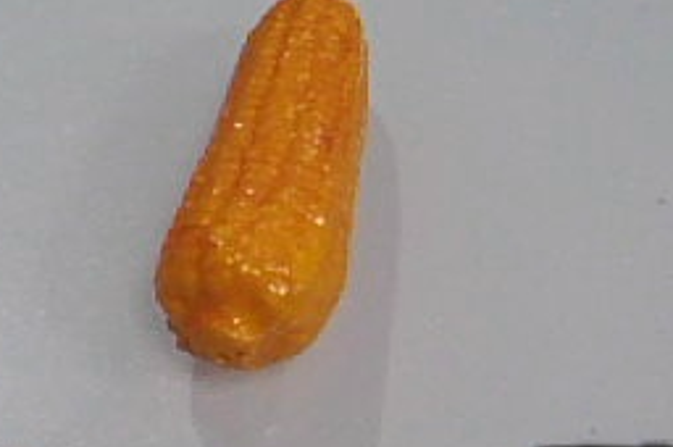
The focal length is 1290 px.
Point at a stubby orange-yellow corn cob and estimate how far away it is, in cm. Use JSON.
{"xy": [251, 274], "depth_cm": 31.1}
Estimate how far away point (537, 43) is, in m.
0.43
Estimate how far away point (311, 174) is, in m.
0.33
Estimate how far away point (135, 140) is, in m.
0.39
